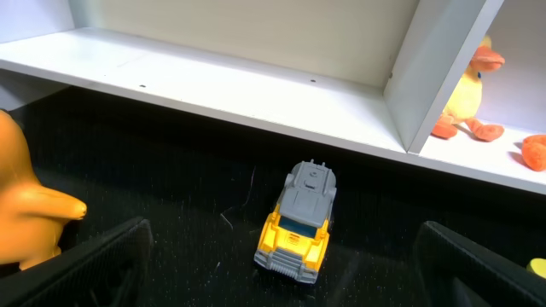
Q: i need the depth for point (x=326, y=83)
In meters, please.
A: Somewhere near 0.424m.
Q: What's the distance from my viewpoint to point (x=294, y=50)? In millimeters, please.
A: Point (x=294, y=50) sits about 440mm away.
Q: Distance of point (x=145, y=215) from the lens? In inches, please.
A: Maybe 11.2in.
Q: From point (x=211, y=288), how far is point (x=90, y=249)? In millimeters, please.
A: About 183mm.
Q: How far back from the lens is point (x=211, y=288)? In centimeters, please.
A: Close to 23.4cm.
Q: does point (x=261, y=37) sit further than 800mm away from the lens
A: no
